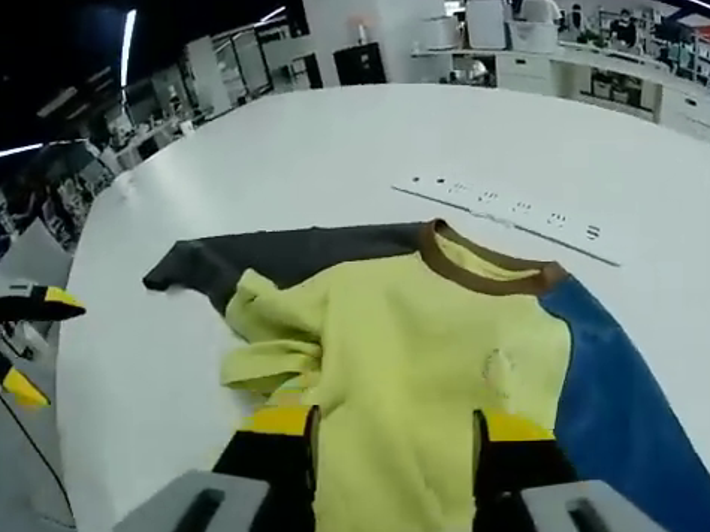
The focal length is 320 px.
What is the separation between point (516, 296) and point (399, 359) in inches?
4.09

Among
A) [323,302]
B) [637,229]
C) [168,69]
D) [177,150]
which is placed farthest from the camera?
[168,69]

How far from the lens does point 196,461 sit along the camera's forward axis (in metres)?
0.19

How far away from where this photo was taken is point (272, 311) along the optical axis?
22.6 cm

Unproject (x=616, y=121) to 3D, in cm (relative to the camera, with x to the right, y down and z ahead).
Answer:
(55.4, -31.5, 45.2)

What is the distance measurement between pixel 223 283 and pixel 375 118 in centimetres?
53.5

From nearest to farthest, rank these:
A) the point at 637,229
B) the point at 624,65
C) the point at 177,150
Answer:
the point at 637,229
the point at 177,150
the point at 624,65

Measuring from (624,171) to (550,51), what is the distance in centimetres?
196.0

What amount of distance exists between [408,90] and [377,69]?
176.8 cm

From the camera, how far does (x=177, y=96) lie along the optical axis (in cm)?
460.1

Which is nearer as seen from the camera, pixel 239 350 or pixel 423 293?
pixel 239 350

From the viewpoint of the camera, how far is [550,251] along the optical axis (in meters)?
0.26

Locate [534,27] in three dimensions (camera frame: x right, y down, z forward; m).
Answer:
(1.087, -1.531, 1.333)

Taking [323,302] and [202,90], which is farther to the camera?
[202,90]

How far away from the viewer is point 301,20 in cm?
253.1

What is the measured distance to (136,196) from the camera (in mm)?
807

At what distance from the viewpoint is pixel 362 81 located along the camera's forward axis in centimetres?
231.8

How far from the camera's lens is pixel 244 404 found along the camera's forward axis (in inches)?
8.63

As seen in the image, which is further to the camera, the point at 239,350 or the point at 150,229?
the point at 150,229

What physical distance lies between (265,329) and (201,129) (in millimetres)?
1549

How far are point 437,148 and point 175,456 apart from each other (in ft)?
1.71

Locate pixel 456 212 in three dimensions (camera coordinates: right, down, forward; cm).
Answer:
(11.2, -5.9, 33.3)

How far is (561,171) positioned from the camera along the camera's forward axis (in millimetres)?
351
